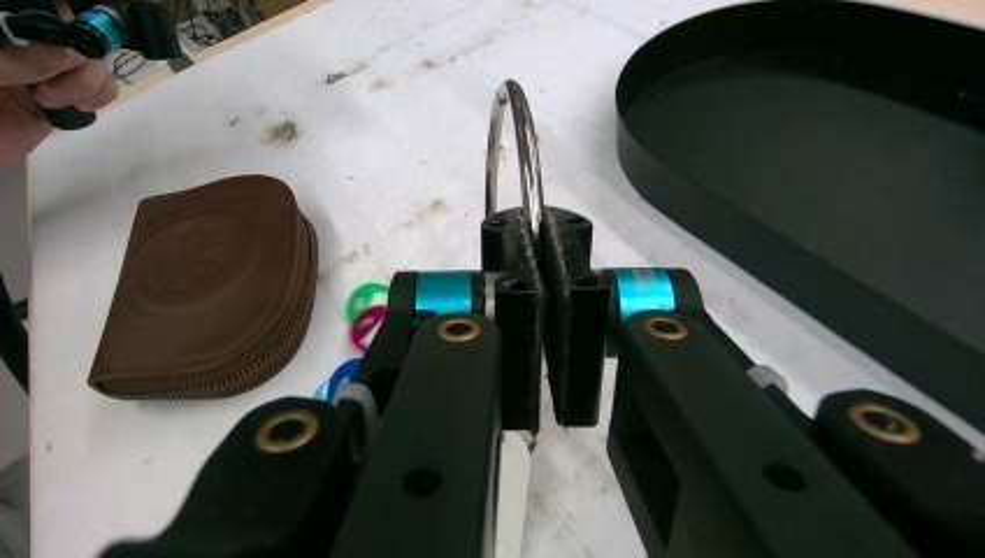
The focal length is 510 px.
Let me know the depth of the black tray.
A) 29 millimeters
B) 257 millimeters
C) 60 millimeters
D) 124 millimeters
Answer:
B
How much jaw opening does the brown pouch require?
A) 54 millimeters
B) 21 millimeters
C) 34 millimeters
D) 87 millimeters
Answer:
D
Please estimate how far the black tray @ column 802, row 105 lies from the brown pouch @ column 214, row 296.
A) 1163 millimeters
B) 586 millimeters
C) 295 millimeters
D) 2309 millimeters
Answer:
C
